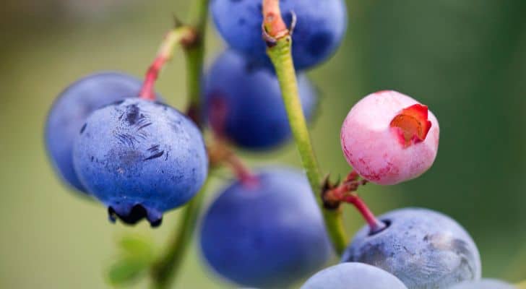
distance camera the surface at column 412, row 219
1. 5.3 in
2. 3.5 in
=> 1
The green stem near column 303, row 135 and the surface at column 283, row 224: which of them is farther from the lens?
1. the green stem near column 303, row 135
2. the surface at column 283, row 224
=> 2
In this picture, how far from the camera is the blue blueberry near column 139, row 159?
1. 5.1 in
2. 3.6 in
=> 1
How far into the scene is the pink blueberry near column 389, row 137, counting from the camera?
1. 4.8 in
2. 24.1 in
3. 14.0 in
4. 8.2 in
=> 1
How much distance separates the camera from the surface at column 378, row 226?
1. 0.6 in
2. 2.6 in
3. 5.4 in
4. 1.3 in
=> 3
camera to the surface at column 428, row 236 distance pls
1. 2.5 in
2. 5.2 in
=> 2
